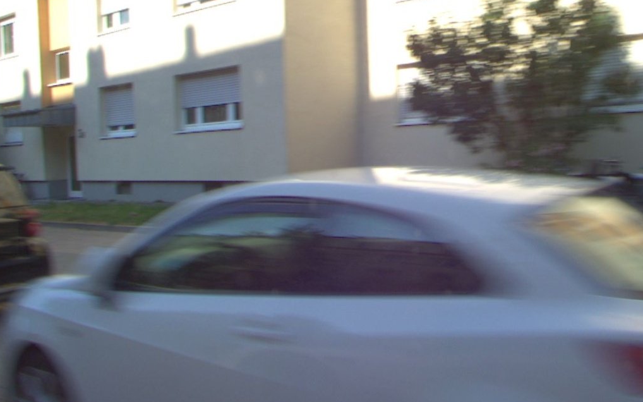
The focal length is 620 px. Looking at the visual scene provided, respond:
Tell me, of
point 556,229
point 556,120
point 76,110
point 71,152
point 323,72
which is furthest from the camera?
point 71,152

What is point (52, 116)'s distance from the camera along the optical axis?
1859cm

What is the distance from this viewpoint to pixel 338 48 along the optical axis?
14462 millimetres

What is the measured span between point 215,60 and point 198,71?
0.66m

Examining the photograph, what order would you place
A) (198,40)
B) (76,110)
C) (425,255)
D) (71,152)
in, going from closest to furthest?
(425,255) < (198,40) < (76,110) < (71,152)

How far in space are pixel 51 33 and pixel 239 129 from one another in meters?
9.77

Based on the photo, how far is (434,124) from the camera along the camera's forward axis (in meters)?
11.6

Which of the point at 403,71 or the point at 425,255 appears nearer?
the point at 425,255

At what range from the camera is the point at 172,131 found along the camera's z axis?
52.8ft

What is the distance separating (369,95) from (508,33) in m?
6.00

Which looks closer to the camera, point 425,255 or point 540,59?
point 425,255

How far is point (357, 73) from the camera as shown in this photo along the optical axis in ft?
49.3

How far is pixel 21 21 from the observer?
2123 cm

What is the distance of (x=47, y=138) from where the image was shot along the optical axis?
20706mm

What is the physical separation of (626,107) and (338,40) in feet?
21.7

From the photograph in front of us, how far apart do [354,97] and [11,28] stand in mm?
14326

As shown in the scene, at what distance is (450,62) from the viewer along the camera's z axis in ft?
33.6

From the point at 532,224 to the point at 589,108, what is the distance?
27.7 feet

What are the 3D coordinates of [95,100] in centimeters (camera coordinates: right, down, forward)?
(-634, -275, 1847)

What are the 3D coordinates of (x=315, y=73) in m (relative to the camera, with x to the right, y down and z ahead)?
(-0.11, -2.73, 13.94)

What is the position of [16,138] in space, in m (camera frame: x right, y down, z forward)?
(-10.23, -2.06, 22.40)

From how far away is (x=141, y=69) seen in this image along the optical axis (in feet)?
55.2

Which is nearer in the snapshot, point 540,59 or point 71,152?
point 540,59
